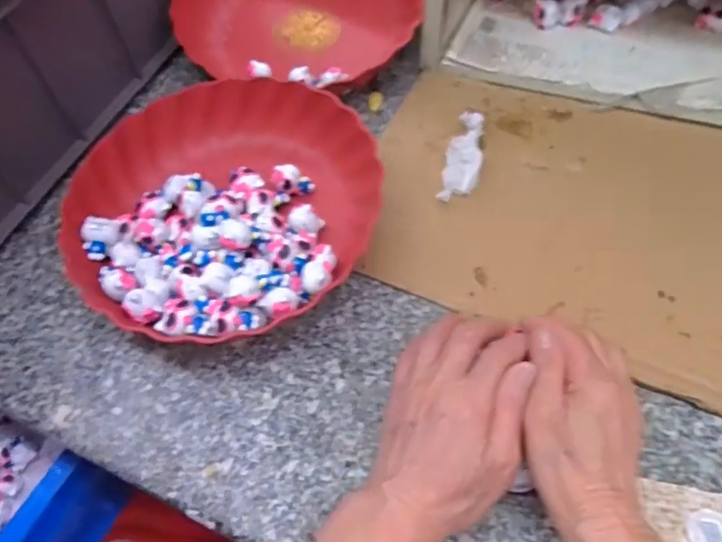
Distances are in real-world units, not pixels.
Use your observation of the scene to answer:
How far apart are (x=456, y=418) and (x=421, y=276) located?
0.470 feet

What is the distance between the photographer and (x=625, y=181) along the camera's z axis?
487 mm

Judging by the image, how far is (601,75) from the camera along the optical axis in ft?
1.75

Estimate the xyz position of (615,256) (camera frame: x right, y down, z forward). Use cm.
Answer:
(20.0, -1.1, 45.4)

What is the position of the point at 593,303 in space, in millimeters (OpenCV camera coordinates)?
(169, 24, 420)

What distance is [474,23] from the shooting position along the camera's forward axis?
0.59 metres

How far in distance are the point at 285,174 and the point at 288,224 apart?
4.8 centimetres

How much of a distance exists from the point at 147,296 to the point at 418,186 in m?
0.23

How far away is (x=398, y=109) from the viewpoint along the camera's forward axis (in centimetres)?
54.6

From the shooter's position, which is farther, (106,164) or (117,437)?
(106,164)

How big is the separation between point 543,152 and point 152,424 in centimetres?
38.3

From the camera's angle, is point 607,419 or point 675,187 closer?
point 607,419

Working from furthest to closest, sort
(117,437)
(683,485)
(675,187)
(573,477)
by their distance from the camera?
(675,187)
(117,437)
(683,485)
(573,477)

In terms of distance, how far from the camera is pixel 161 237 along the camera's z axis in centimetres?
44.6

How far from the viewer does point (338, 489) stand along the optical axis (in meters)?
0.37

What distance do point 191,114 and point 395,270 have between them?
0.756 ft

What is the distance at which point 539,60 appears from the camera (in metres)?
0.55

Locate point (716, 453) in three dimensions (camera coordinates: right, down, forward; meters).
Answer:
(0.225, 0.116, 0.365)

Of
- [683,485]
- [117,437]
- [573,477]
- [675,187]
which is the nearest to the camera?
[573,477]

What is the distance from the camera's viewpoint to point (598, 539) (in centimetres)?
28.9

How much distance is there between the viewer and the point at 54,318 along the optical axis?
0.45 m

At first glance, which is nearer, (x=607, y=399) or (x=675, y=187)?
(x=607, y=399)

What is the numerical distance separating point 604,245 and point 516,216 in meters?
0.07
